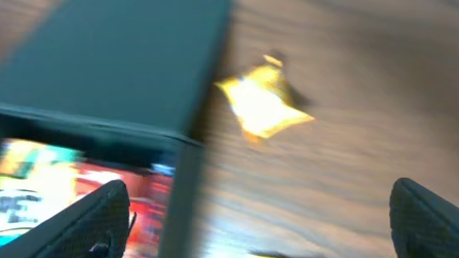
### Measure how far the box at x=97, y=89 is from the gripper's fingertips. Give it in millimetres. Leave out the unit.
233

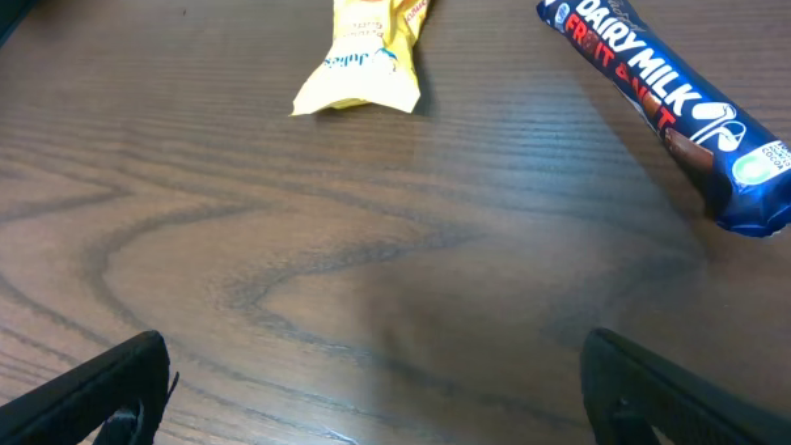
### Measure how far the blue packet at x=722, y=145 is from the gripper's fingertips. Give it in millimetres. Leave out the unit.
149

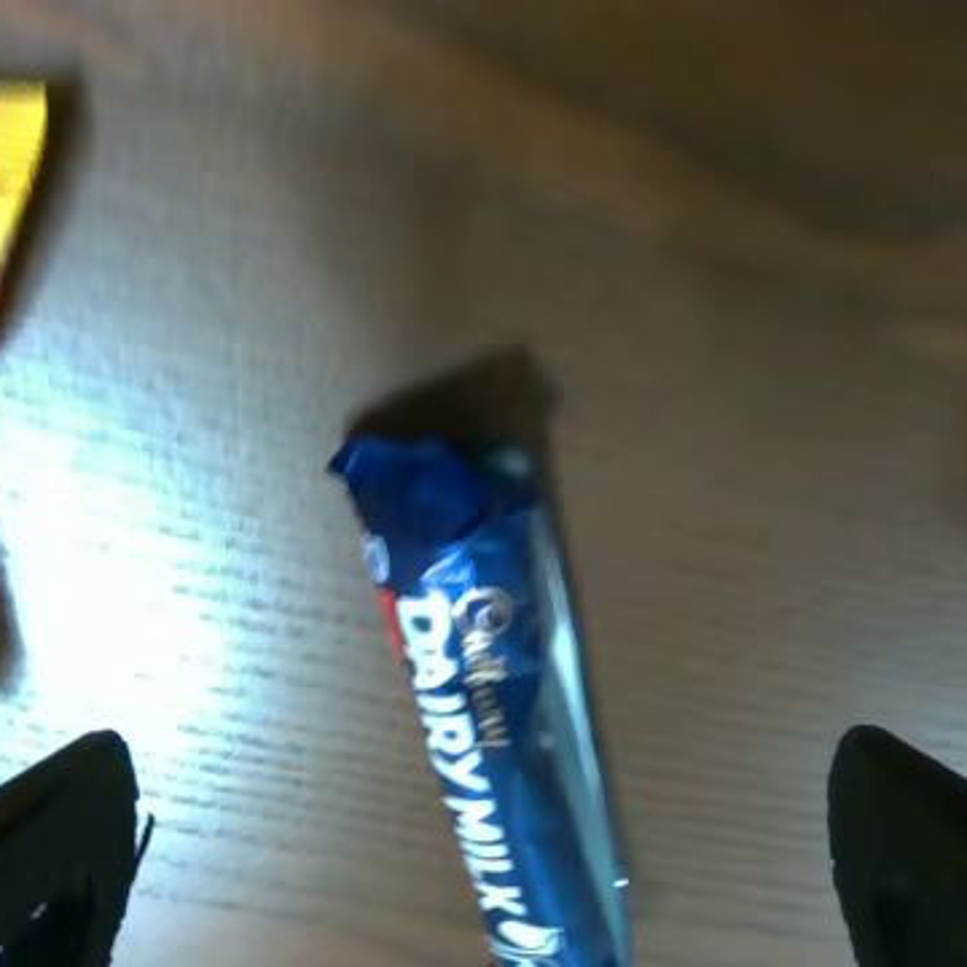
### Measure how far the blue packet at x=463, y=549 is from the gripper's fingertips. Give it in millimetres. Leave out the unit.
56

